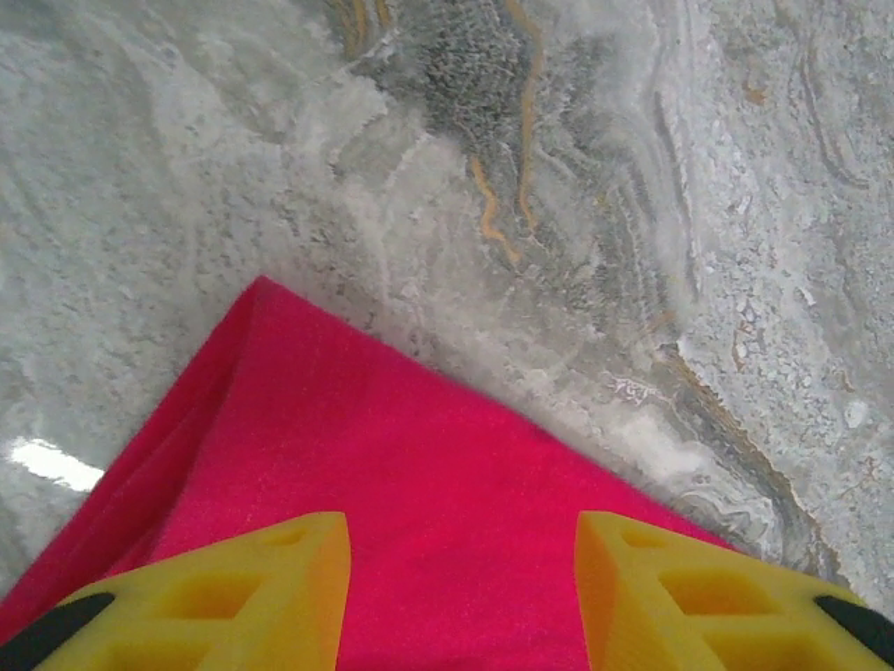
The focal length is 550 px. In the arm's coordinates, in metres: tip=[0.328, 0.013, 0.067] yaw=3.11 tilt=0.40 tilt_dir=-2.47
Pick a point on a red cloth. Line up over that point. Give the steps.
Red cloth: at (296, 415)
Where the gripper would land: (398, 434)
Error right in the picture ~ -0.025 m
Error up in the picture ~ 0.008 m
Picture right, in the arm's axes = (cos(yaw), sin(yaw)) = (cos(3.11), sin(3.11)) = (-1.000, 0.032)
Picture up, in the arm's axes = (-sin(yaw), cos(yaw)) = (-0.032, -1.000)
Move = error right * picture right + error up * picture up = -0.025 * (-1.000, 0.032) + 0.008 * (-0.032, -1.000) = (0.025, -0.009) m
Target = tip + move = (0.328, 0.013) + (0.025, -0.009) = (0.353, 0.004) m
Distance to move = sqrt(0.025**2 + (-0.009)**2) = 0.027 m
Lined up before the move (within 0.02 m)? 0.027 >= 0.02, so no
